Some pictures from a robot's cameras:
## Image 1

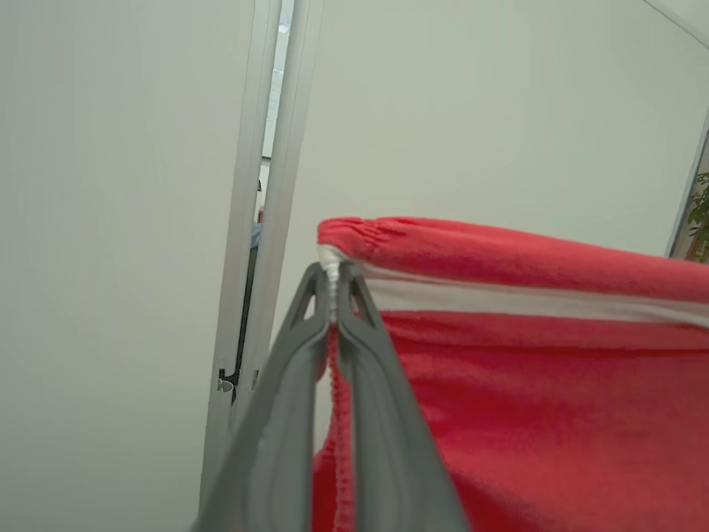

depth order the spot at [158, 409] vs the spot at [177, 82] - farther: the spot at [158, 409]
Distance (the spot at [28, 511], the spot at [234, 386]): 0.327 meters
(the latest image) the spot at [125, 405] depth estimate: 0.467 meters
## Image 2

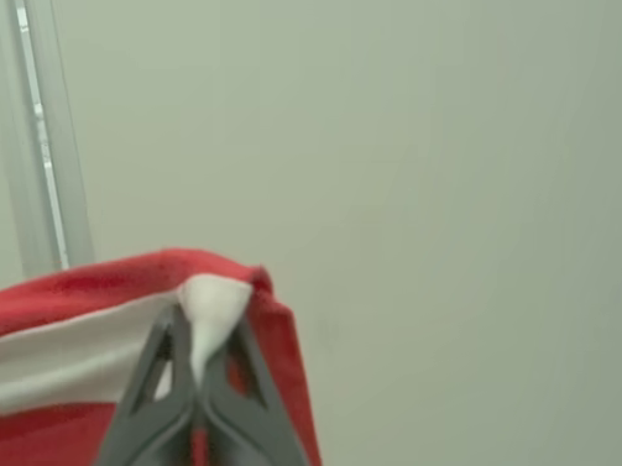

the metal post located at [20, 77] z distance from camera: 0.539 meters
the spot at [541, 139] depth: 0.536 meters
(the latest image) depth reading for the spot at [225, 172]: 0.556 meters
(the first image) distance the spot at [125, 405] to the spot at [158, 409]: 0.045 meters
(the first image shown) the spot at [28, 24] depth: 0.317 meters
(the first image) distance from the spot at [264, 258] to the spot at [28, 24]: 0.363 meters
